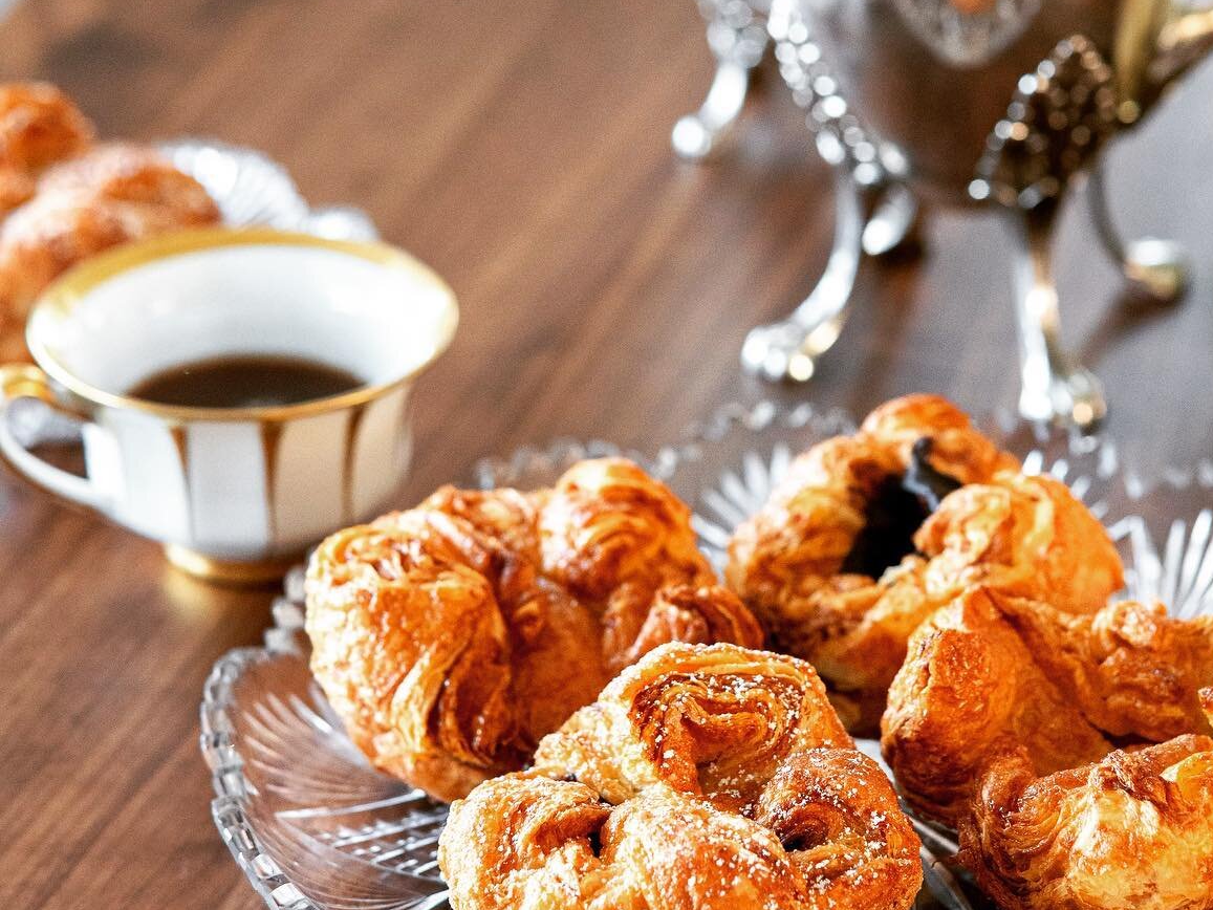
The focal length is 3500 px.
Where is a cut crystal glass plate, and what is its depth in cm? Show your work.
Position in the image: (261, 191)
Edges: (157, 144), (374, 238)
Size in pixels = sqrt((374 - 157)**2 + (238 - 144)**2) = 236 px
Physical size ~ 6.1 cm
Distance = focal length * physical size / size in pixels = 3500 * 6.1 / 236 = 90.5 cm
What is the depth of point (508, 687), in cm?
70.7
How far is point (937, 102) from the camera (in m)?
0.836
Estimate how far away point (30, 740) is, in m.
0.763
